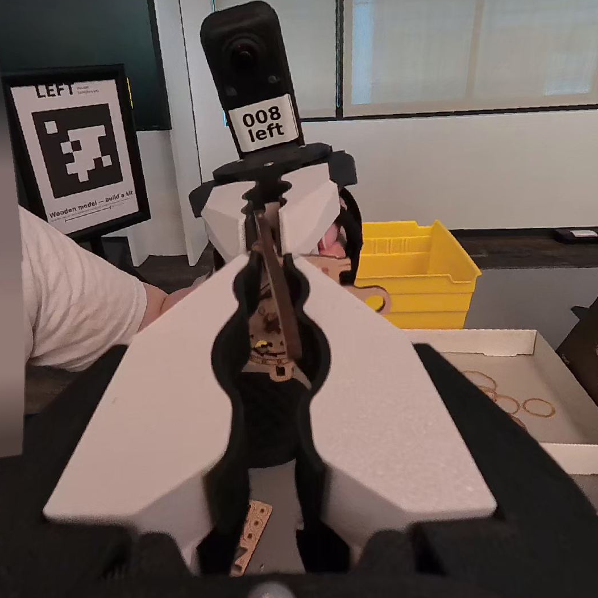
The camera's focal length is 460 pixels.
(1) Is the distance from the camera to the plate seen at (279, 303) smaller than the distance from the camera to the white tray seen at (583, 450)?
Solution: yes
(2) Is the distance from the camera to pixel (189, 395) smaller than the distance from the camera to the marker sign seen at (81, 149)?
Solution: yes
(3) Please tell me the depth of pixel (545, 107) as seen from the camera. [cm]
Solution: roughly 276 cm
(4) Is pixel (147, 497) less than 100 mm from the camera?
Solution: yes
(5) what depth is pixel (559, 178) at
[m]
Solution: roughly 2.85 m
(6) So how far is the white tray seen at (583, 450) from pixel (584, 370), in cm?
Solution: roughly 10 cm
